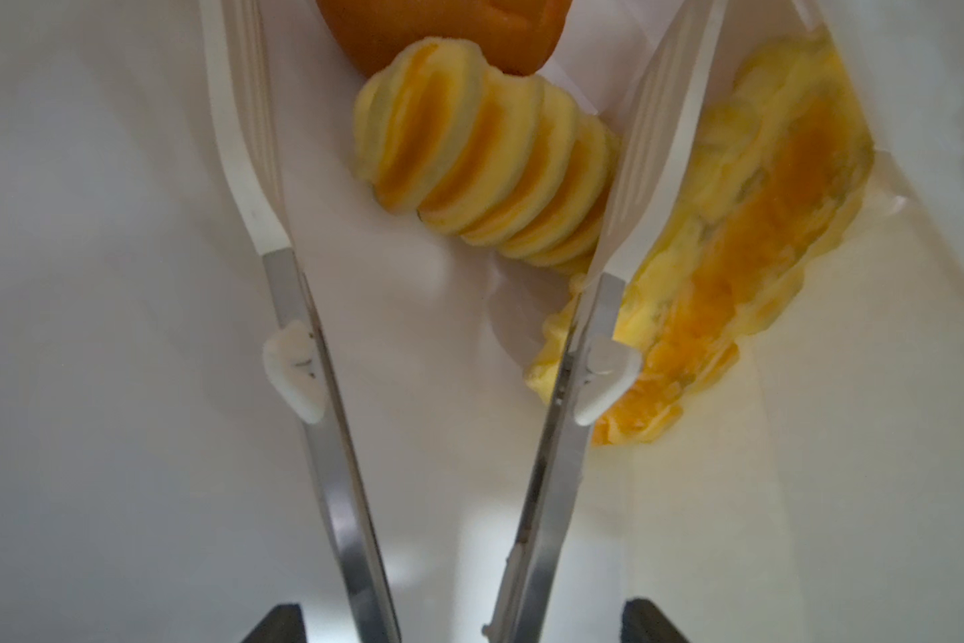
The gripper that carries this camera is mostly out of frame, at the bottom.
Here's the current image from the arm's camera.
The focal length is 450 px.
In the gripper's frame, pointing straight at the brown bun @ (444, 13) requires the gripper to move up.
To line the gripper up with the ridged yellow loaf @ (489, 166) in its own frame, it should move 1.4 cm right and 7.7 cm up.
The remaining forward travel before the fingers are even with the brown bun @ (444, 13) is 12.3 cm.
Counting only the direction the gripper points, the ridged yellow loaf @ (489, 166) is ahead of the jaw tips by 10.5 cm.
